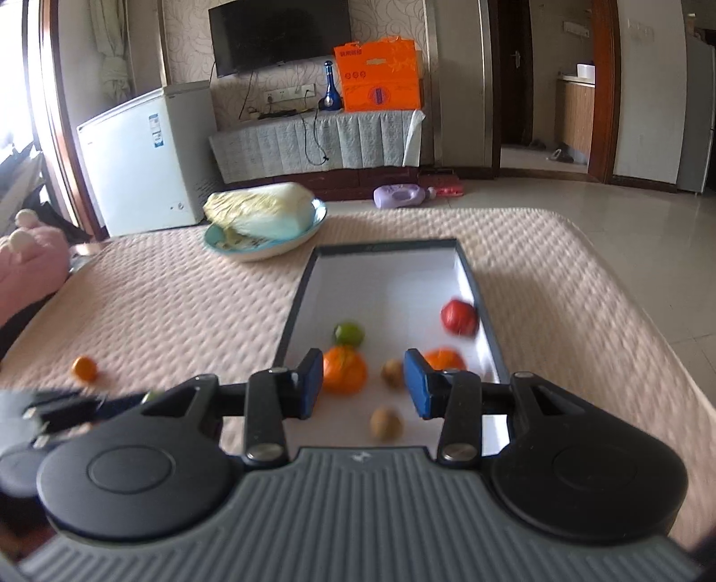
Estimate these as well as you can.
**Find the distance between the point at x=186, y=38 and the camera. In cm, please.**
About 164.2 cm

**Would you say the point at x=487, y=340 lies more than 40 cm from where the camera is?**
Nope

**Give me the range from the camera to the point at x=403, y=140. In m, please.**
About 1.615 m

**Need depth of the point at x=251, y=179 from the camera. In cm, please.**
About 184.4 cm

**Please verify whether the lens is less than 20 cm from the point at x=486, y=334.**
Nope

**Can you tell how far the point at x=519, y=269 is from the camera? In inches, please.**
About 15.2 in

